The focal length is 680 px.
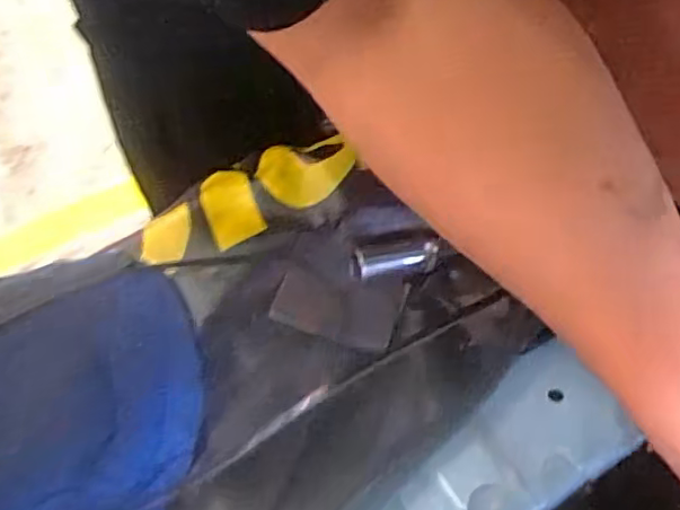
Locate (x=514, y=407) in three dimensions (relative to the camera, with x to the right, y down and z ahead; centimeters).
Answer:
(8.7, 7.6, 33.9)

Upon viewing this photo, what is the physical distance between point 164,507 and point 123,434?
0.042 metres

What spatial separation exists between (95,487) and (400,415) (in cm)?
15.2

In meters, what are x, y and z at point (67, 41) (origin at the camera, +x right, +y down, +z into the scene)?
(-0.752, -0.589, 1.883)

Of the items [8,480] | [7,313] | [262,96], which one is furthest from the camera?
[262,96]

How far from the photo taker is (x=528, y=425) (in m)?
0.337

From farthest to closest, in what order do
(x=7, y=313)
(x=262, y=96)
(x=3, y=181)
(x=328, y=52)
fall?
(x=3, y=181) → (x=262, y=96) → (x=7, y=313) → (x=328, y=52)

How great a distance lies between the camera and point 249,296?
1.252 ft

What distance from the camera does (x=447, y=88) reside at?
0.239 metres

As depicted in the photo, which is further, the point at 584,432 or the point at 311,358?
the point at 311,358

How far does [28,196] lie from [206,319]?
1.320m

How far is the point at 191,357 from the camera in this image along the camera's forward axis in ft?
1.198

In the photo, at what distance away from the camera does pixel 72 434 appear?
34.3 centimetres

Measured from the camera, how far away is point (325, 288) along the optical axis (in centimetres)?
39.1

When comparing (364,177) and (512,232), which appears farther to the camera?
(364,177)

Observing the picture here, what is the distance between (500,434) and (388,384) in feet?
0.199

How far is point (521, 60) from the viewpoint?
0.781 feet

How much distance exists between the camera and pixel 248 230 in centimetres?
40.4

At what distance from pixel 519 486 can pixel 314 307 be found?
14.2 centimetres

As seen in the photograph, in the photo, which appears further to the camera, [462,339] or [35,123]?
[35,123]

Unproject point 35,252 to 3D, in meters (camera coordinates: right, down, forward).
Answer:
(-0.658, -0.006, 1.476)

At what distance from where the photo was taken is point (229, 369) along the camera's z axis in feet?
1.194

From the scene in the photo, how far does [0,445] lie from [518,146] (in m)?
0.283
